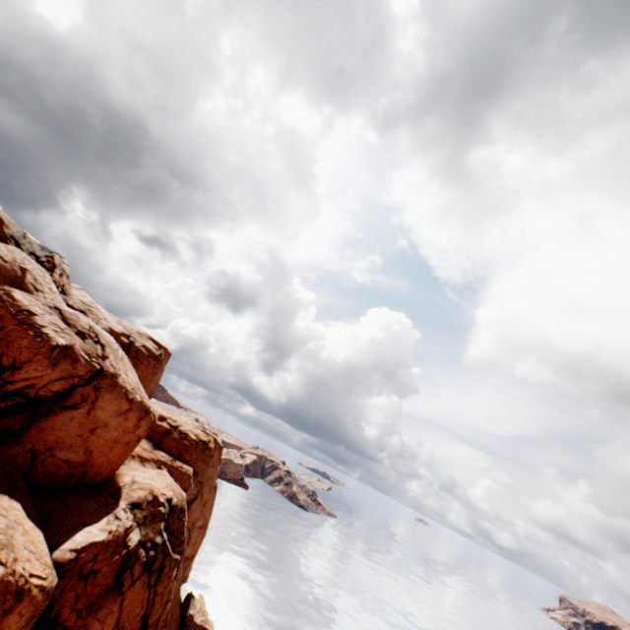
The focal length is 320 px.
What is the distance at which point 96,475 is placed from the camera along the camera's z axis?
27.9m

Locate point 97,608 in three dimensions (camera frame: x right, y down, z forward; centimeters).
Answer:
(-1460, 1976, 2119)

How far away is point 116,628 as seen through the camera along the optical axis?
22453 millimetres

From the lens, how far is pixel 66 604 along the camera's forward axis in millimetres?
19812

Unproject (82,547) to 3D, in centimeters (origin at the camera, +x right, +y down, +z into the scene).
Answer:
(-1534, 1534, 2075)

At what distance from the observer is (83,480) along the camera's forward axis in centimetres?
2700

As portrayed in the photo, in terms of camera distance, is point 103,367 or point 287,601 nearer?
point 103,367

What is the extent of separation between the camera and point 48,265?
29.8 meters

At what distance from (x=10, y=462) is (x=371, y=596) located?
8420 centimetres

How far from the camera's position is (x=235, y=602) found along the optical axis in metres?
47.9

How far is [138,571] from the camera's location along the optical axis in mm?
24141

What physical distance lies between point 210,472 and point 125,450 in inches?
985

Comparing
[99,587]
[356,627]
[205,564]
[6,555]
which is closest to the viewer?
[6,555]

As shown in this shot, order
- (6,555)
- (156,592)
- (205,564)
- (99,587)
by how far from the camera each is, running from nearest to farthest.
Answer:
(6,555) → (99,587) → (156,592) → (205,564)

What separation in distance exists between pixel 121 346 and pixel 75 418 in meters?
10.2

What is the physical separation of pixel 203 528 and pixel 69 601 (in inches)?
1251

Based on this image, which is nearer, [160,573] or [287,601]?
[160,573]

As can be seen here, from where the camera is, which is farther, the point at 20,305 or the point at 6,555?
the point at 20,305

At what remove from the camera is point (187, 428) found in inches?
1945

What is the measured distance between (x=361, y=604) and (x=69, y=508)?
7082 cm

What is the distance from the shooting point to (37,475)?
24609mm

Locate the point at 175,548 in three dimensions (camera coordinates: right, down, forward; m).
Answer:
(-13.28, 22.29, 30.03)

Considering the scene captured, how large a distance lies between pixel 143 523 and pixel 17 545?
1098cm
